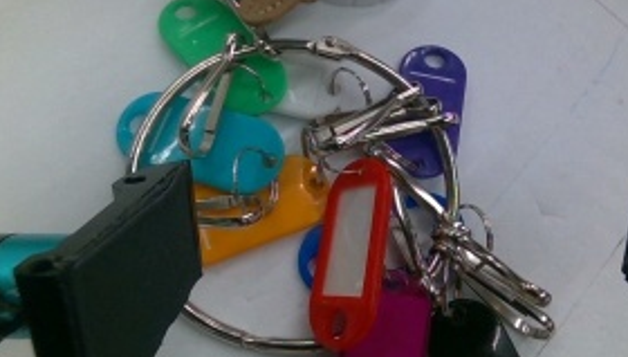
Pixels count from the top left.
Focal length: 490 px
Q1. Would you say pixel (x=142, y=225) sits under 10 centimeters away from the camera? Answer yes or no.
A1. Yes

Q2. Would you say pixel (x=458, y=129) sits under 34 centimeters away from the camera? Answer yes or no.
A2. Yes

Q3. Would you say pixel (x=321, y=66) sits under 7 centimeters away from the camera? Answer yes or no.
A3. No

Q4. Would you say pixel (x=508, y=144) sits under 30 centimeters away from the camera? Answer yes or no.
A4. Yes

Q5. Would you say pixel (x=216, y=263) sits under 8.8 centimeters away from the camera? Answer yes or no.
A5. No

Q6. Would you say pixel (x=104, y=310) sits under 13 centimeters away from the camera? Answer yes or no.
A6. Yes

